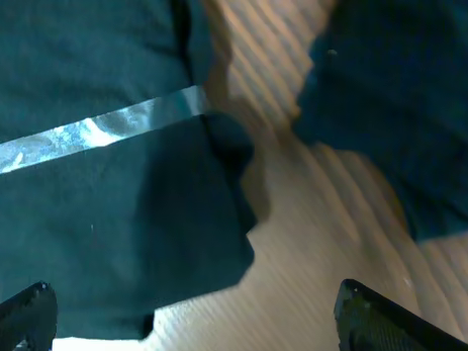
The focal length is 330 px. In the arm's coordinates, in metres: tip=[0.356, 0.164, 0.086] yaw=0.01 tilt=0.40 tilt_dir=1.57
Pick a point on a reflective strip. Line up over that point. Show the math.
Reflective strip: at (93, 133)
Where the gripper would land: (185, 254)
Gap right in the image ≈ -0.040 m
Gap up in the image ≈ 0.052 m
Image right, in the arm's axes = (cos(yaw), sin(yaw)) = (cos(0.01), sin(0.01)) = (1.000, 0.010)
Image up, in the arm's axes = (-sin(yaw), cos(yaw)) = (-0.010, 1.000)
Move = gap right × image right + gap up × image up = -0.040 × (1.000, 0.010) + 0.052 × (-0.010, 1.000) = (-0.041, 0.052) m
New position = tip + move = (0.356, 0.164) + (-0.041, 0.052) = (0.315, 0.216) m
Length of the move = √((-0.041)² + 0.052²) = 0.066 m
Lined up to begin with (within 0.02 m)? 0.066 ≥ 0.02, so no
